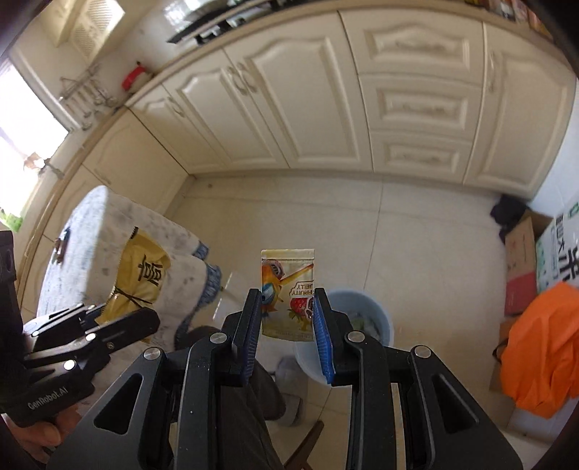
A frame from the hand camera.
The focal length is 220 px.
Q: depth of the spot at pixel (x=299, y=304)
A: 113 millimeters
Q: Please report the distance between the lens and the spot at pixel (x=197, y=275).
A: 365 millimeters
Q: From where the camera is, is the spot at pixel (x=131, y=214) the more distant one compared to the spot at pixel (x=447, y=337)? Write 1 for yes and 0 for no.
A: 0
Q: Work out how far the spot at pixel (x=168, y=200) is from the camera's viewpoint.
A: 1294 millimeters
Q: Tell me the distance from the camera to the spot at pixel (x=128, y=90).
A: 1133 millimeters
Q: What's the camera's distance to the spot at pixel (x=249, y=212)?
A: 1121 millimeters
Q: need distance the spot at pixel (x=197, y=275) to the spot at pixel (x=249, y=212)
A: 781 millimeters
